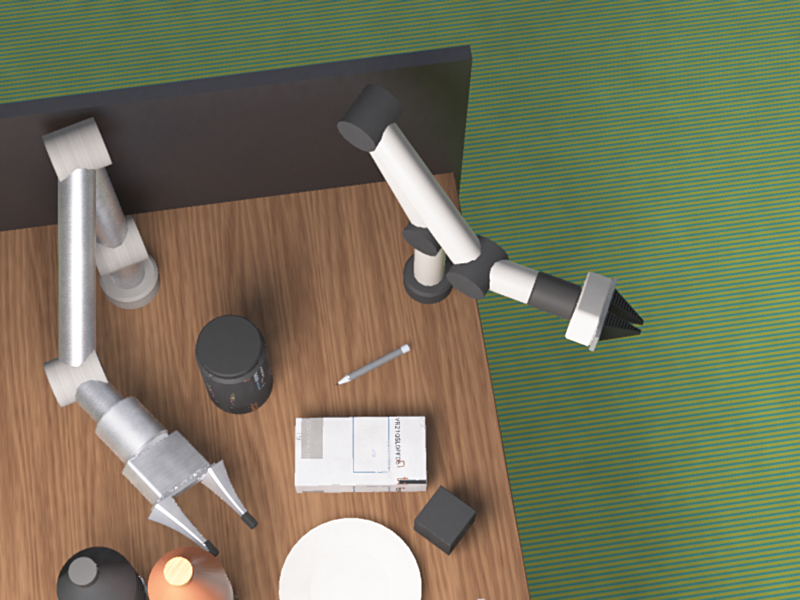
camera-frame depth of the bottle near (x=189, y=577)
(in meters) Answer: 1.63 meters.
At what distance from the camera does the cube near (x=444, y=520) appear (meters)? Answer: 1.91 meters.
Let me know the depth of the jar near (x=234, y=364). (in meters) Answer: 1.88 meters.
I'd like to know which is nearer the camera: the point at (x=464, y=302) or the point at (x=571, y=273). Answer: The point at (x=464, y=302).
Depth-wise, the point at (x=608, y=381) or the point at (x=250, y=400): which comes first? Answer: The point at (x=250, y=400).
